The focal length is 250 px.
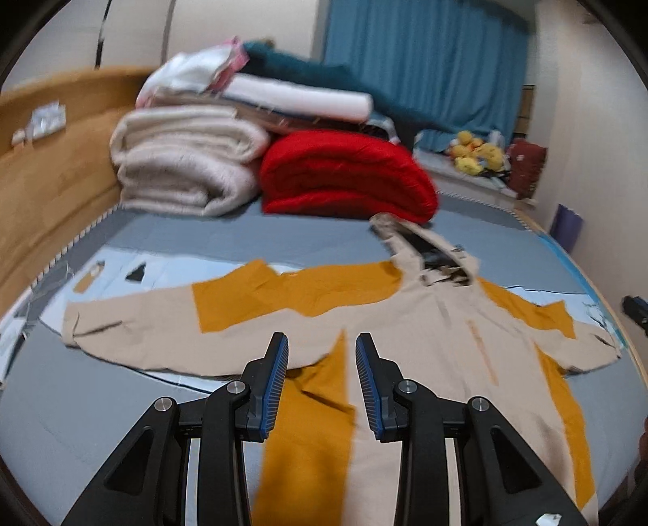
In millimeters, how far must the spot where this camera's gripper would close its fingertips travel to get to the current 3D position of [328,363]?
210

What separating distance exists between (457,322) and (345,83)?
30.98 inches

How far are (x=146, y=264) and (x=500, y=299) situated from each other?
2.769 feet

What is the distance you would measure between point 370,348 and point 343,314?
0.986 ft

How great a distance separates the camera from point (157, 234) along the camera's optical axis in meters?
0.581

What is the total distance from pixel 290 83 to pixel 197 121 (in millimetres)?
307

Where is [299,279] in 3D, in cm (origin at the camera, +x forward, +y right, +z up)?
(47.9, -4.5, -1.2)

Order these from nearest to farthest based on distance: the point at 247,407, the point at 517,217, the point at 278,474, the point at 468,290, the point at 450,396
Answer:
the point at 247,407 < the point at 278,474 < the point at 450,396 < the point at 468,290 < the point at 517,217

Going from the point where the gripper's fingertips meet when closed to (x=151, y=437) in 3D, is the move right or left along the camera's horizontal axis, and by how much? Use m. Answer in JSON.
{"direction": "left", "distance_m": 0.051}

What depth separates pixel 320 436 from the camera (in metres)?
0.254

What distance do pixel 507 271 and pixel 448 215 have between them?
37.7cm

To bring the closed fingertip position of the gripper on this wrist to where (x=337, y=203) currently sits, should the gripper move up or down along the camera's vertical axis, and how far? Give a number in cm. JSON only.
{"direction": "up", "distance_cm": 23.4}

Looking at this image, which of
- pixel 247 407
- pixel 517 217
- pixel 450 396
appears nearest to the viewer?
pixel 247 407

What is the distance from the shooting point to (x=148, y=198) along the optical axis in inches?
26.49

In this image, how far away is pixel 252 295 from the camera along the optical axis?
395 millimetres

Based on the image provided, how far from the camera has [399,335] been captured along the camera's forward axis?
0.386 m

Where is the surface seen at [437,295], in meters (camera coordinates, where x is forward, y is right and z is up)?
(0.474, 0.235, -0.047)

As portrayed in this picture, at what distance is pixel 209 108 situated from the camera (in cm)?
57.0

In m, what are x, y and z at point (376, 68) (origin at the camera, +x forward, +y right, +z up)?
(1.242, 0.365, 1.392)

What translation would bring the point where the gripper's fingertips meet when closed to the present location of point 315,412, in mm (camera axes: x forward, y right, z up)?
(150, -9, -142)

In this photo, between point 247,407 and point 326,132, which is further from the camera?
point 326,132

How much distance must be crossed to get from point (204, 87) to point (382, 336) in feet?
2.702

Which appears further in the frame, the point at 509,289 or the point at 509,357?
the point at 509,289

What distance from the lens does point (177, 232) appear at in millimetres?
595

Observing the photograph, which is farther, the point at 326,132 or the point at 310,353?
the point at 326,132

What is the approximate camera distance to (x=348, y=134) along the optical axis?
62.1cm

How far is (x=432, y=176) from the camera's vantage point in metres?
1.104
